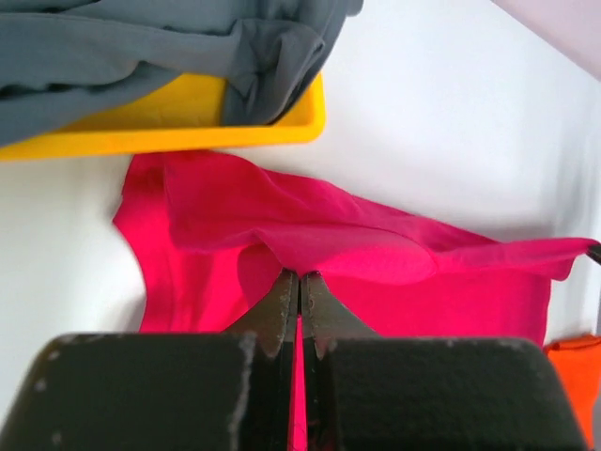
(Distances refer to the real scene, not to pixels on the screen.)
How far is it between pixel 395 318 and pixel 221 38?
1.078 feet

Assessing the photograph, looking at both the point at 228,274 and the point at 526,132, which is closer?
the point at 228,274

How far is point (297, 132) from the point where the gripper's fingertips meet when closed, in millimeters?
129

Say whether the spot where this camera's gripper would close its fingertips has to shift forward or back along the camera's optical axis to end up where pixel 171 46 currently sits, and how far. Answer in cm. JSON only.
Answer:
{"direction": "forward", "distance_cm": 4.8}

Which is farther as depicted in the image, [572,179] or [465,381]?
[572,179]

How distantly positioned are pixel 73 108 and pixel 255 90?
0.130m

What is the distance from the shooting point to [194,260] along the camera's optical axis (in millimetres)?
278

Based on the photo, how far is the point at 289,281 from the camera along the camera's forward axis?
0.392ft

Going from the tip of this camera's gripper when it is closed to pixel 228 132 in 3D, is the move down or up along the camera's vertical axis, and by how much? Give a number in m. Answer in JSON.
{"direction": "up", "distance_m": 0.072}

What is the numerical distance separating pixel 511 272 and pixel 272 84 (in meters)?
0.457

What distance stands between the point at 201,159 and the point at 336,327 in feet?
0.689

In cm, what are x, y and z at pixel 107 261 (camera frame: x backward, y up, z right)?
(-25.2, -2.9, -13.6)

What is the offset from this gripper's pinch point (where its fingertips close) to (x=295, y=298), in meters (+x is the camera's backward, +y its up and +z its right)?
(0.044, -0.005, 0.000)

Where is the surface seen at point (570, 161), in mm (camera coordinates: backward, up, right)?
(-612, 100, 459)

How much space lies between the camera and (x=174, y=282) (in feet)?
0.891

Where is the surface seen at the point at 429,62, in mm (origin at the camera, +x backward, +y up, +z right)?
(-406, 176, 143)

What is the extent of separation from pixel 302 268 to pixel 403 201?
0.290m

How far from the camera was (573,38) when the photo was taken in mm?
520

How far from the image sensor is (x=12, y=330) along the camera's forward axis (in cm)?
22.4

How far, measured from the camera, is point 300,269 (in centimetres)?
13.5

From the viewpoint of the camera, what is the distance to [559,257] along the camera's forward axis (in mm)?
518

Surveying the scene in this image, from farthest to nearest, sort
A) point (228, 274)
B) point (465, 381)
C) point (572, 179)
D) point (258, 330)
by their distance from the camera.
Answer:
point (572, 179) > point (228, 274) > point (258, 330) > point (465, 381)

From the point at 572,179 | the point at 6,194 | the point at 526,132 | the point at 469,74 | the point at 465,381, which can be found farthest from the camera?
the point at 572,179

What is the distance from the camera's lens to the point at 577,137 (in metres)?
0.621

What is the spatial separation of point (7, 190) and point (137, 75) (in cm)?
10.9

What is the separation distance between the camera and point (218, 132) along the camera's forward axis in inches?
8.80

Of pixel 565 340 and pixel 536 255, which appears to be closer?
pixel 536 255
